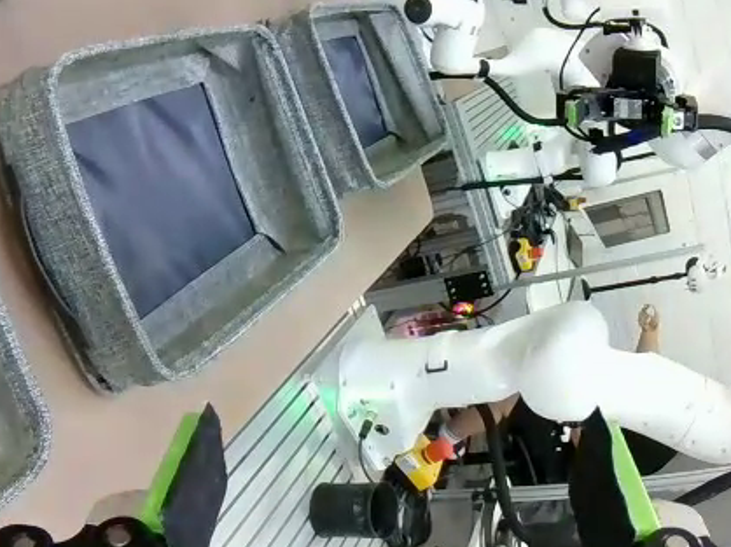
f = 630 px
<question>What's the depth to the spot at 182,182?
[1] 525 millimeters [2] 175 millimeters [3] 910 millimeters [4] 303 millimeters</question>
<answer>[1]</answer>
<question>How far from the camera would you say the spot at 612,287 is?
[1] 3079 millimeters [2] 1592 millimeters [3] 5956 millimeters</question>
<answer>[1]</answer>
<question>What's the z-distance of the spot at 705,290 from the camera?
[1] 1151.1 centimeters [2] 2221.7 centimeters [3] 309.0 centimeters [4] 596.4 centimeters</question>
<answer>[3]</answer>
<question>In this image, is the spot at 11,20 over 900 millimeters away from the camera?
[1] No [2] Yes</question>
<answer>[1]</answer>
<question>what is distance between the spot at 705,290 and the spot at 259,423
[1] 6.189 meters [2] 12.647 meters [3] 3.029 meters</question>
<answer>[3]</answer>
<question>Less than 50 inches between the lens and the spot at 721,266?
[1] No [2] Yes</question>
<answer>[1]</answer>
